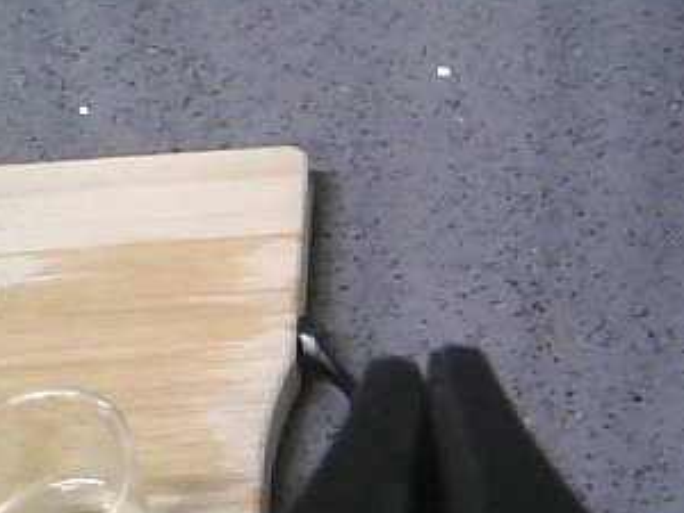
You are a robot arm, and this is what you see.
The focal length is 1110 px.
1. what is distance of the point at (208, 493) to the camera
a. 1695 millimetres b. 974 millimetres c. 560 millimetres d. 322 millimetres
d
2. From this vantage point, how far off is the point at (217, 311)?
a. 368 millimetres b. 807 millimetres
a
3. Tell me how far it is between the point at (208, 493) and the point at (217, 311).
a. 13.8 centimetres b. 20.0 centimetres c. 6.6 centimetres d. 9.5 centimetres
c
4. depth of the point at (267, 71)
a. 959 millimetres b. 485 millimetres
b
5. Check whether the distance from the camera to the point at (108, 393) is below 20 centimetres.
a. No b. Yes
a
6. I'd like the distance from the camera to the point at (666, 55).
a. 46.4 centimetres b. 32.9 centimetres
a
